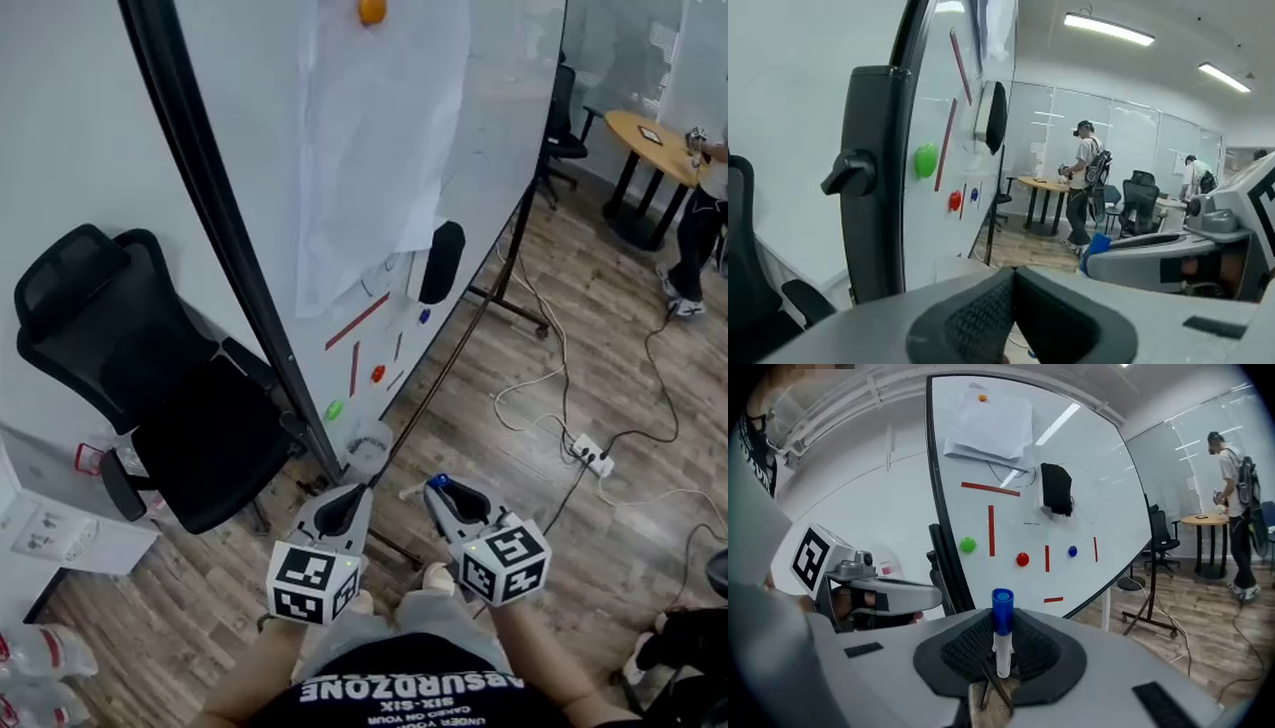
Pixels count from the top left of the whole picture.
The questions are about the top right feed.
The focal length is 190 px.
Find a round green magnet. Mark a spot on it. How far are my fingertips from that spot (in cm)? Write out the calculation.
Where the fingertips would meet: at (1023, 261), depth ~ 11.0 cm
Round green magnet: at (926, 159), depth ~ 14.1 cm
Forward = object depth - fingertip depth = 14.1 - 11.0 = 3.1 cm
Right of the fingertips ~ -7.4 cm
Down from the fingertips ~ -6.5 cm
Distance = sqrt(forward**2 + right**2 + down**2) = sqrt(3.1**2 + (-7.4)**2 + (-6.5)**2) = 10.3 cm
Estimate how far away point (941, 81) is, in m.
0.160
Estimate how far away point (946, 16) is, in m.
0.134
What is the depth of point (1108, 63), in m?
3.049
